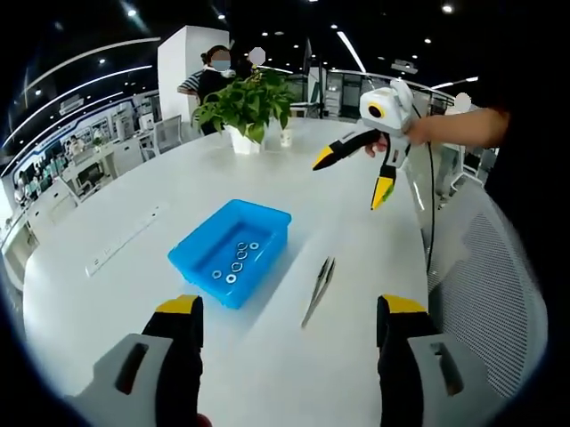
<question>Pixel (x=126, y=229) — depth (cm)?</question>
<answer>34 centimeters.</answer>
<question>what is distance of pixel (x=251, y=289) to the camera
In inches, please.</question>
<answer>9 inches.</answer>
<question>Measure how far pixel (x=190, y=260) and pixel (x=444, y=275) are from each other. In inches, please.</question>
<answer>17 inches.</answer>
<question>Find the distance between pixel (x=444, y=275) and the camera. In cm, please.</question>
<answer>23 centimeters.</answer>
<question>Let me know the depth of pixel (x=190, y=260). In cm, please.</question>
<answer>26 centimeters.</answer>
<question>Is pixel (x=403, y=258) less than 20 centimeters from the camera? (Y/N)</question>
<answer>N.</answer>
